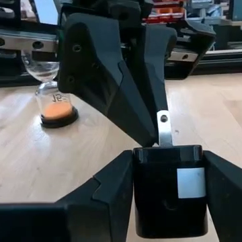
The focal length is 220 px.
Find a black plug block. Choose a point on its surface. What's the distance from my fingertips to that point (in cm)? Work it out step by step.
Where the fingertips would meet: at (167, 159), depth: about 10.9 cm
Black plug block: at (168, 194), depth: about 9.0 cm
Forward = object depth - fingertip depth = 9.0 - 10.9 = -1.9 cm
Right of the fingertips: about -0.1 cm
Down from the fingertips: about 1.1 cm
Distance = sqrt(forward^2 + right^2 + down^2) = sqrt((-1.9)^2 + (-0.1)^2 + 1.1^2) = 2.2 cm
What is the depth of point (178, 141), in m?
0.214
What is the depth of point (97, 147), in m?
0.215
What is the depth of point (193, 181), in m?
0.090
